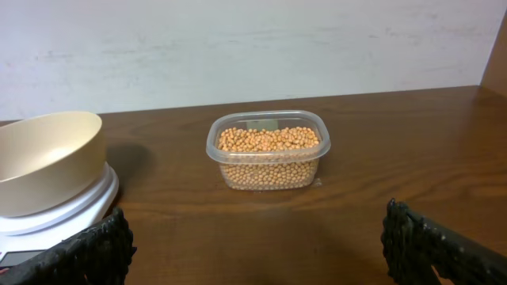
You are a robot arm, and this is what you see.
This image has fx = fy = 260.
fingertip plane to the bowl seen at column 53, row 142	0.266m.
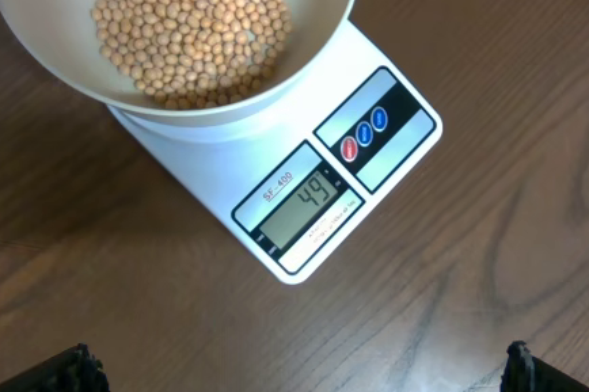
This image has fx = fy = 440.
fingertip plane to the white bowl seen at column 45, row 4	0.172m.
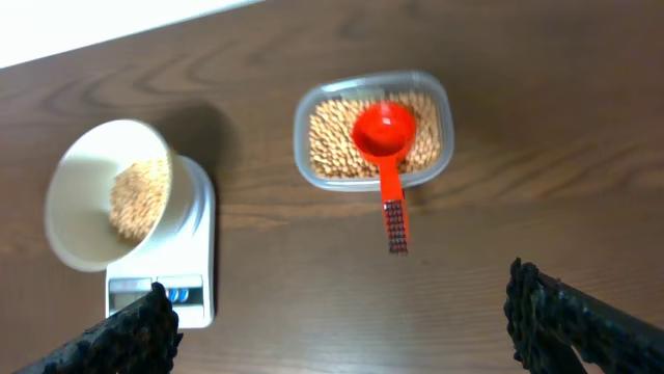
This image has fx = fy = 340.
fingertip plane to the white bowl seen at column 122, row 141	0.323m.
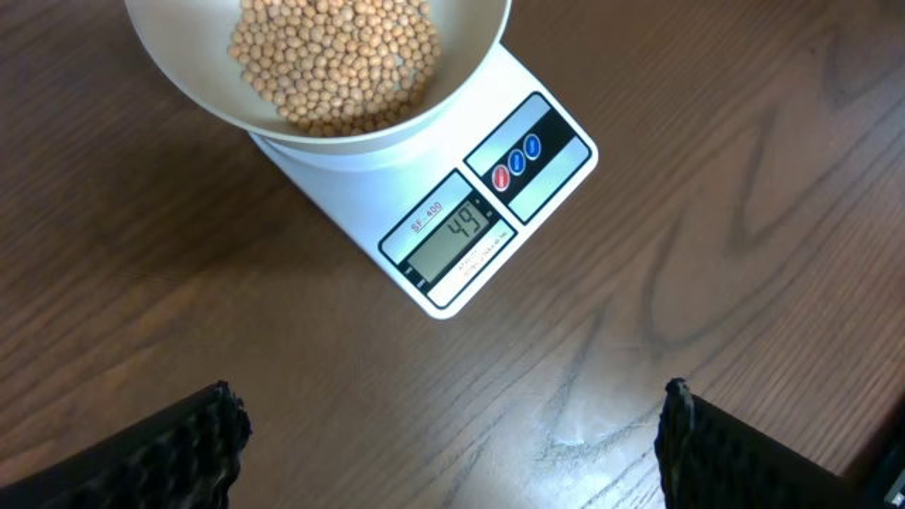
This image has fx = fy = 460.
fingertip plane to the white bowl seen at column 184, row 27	0.172m.
